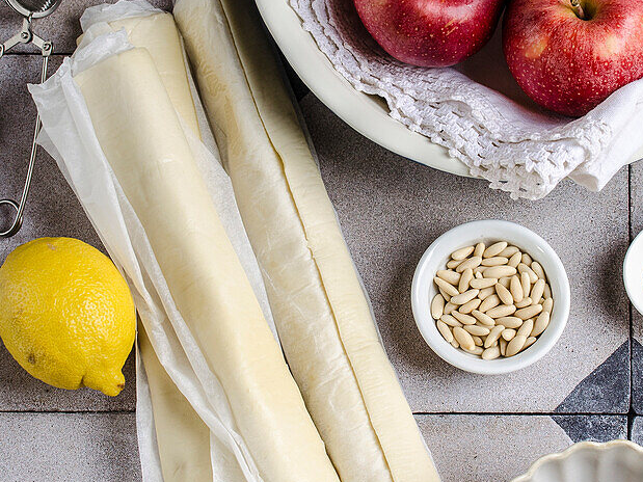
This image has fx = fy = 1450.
distance from the surface at 567,22 to the white bowl of pine nuts near 490,296 (millimetres)? No need to be exact. Just the number.
144

Find the real distance, not the image one, between the surface at 389,108 and the surface at 472,23. (in millimetres) No need to be exact. Just the number.
54

460 millimetres — is the white bowl of pine nuts near 490,296 closer than that to the camera? Write 1 for yes and 0 for no.
0

Check whether the distance from the camera to the surface at 567,22 exceeds 400 millimetres. Write 1 for yes and 0 for no.
1

what depth is the surface at 238,154 at
(in millimetres) No need to be exact. Just the number.
709

